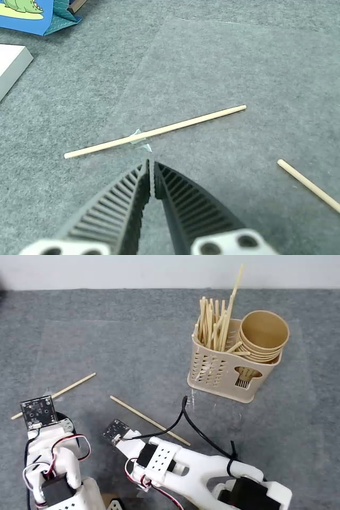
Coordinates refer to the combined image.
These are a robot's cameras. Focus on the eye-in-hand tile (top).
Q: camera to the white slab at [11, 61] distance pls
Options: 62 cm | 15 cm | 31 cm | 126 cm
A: 31 cm
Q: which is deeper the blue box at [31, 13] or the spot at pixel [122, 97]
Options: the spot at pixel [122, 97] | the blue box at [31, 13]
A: the blue box at [31, 13]
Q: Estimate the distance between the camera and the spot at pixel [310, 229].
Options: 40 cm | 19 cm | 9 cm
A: 19 cm
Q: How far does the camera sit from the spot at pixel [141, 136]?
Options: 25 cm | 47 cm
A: 25 cm
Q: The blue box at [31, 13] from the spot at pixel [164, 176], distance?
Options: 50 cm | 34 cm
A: 34 cm
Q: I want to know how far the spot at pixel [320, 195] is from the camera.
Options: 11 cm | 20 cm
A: 20 cm
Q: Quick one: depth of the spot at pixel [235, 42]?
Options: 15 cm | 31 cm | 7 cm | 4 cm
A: 31 cm
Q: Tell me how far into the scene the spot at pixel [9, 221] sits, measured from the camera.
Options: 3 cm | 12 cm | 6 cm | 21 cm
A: 21 cm
